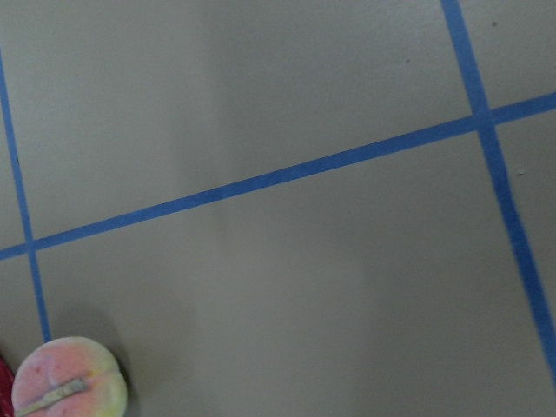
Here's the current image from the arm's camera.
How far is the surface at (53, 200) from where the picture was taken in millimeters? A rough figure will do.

~369mm

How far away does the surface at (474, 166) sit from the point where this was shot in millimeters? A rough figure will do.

~254mm

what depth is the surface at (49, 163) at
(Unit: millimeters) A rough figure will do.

~370mm

